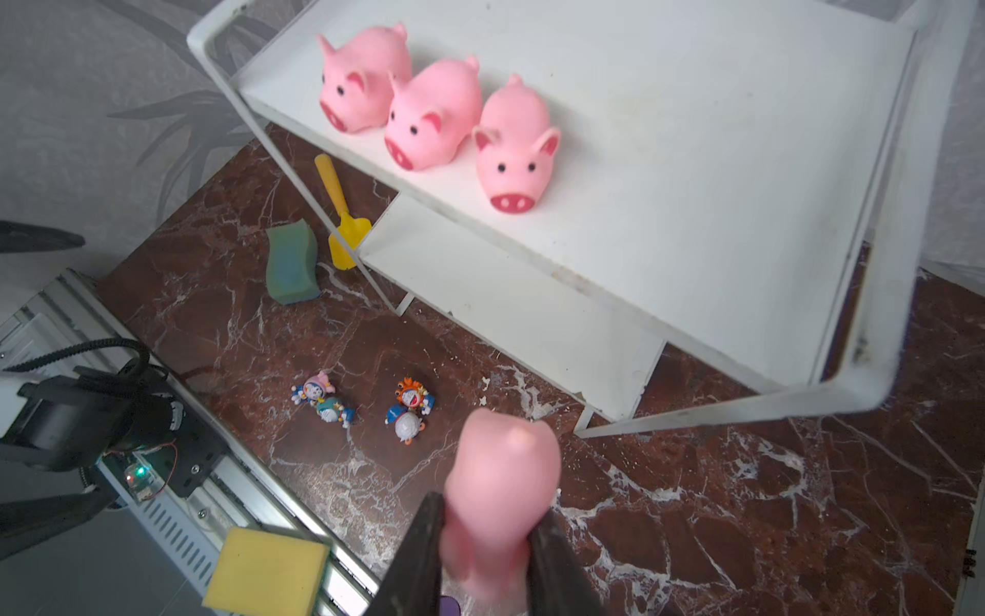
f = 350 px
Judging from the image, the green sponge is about 11.4 cm long.
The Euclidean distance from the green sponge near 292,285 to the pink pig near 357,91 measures 40.3 cm.
